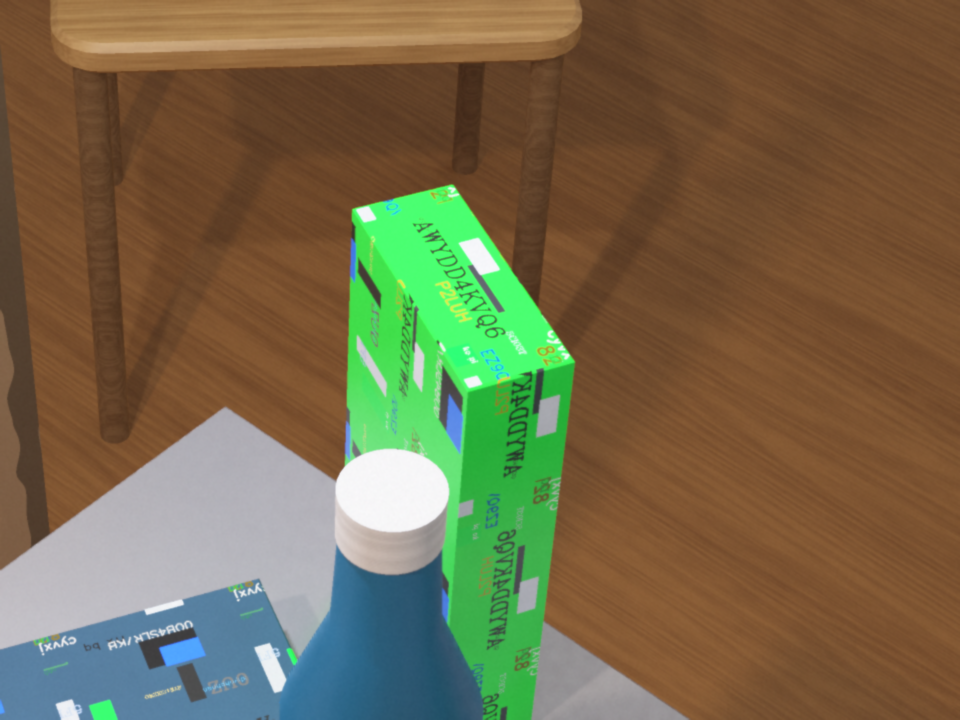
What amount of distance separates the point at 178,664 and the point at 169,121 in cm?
176.3

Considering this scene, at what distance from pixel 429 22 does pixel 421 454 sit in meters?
1.180

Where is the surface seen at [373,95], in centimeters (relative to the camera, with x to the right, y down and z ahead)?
(-11.9, -29.6, 258.5)

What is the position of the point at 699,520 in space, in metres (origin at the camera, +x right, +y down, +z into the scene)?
(0.204, 0.149, 2.145)

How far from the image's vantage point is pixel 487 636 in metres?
0.798

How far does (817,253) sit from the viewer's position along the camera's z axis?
2433 mm

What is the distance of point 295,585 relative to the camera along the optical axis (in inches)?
35.09

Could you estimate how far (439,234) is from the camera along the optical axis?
760mm

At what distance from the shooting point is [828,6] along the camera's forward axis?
9.074 feet

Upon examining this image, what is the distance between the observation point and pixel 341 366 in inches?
89.18

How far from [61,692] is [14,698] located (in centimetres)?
1.6

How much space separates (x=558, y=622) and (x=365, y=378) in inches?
49.95

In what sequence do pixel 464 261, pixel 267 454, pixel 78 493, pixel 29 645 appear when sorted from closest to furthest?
pixel 464 261, pixel 29 645, pixel 267 454, pixel 78 493

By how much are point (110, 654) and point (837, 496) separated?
143.4 centimetres

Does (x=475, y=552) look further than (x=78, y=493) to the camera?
No

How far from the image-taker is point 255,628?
835 millimetres

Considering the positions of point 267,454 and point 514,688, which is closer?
point 514,688

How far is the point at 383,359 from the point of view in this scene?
0.777 metres

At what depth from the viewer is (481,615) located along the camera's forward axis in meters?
0.788

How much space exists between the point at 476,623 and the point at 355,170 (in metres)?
1.727

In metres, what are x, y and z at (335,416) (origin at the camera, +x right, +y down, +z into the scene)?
(-0.139, 0.054, 2.215)

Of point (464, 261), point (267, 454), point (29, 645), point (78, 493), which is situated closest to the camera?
point (464, 261)
